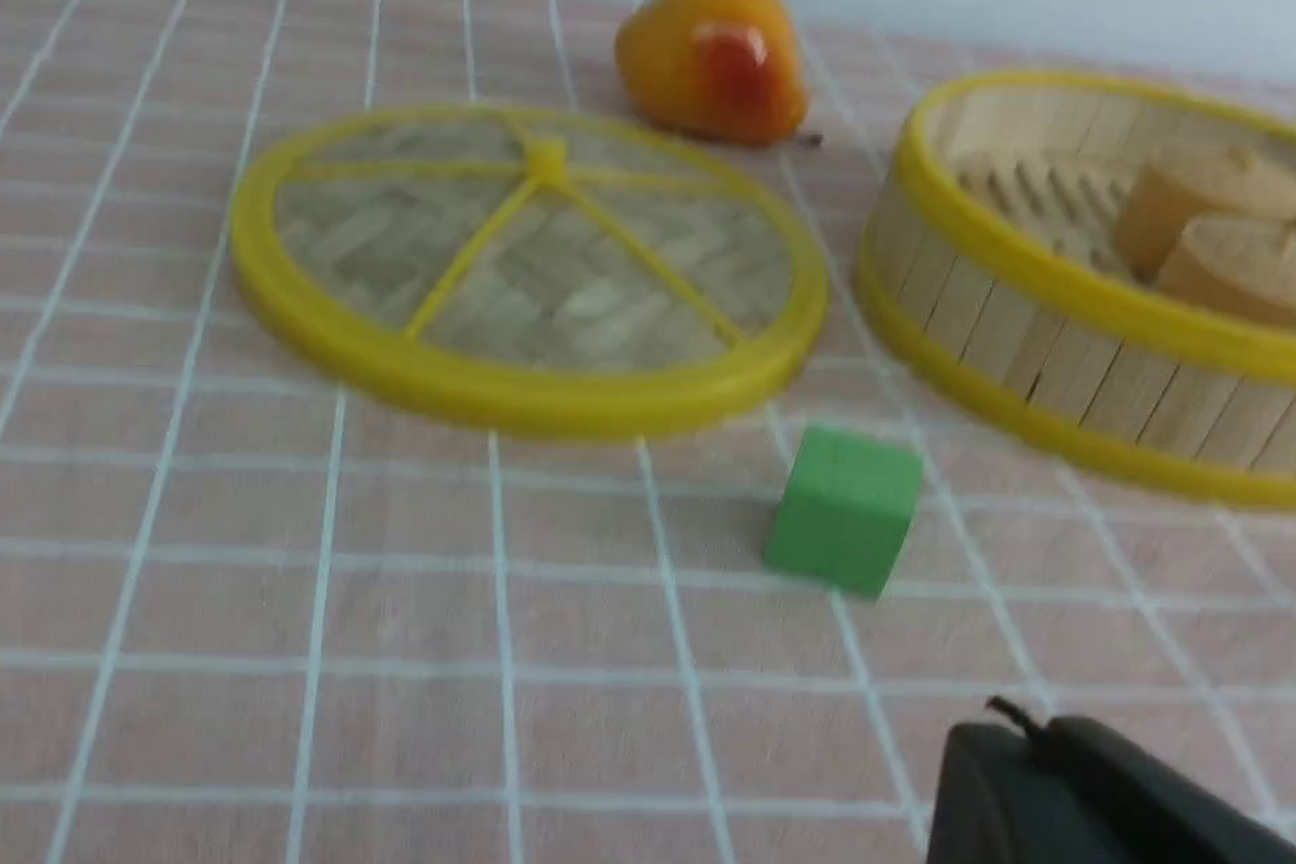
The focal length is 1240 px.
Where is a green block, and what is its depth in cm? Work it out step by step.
Location: (854, 484)
Opposite edges: (825, 580), (868, 439)
Apparent span = sqrt((868 - 825)^2 + (580 - 439)^2) = 147 px
Real span ≈ 4.2 cm
Distance from the camera = focal length * real span / apparent span = 1240 * 4.2 / 147 = 35.4 cm
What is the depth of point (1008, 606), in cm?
36.2
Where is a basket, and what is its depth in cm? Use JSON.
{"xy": [1221, 408], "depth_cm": 39.4}
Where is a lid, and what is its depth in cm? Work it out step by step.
Location: (517, 264)
Opposite edges: (235, 250), (825, 293)
Apparent span = sqrt((825 - 235)^2 + (293 - 250)^2) = 592 px
Real span ≈ 21.3 cm
Distance from the camera = focal length * real span / apparent span = 1240 * 21.3 / 592 = 44.6 cm
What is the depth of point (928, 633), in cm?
35.0
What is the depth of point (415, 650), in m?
0.317
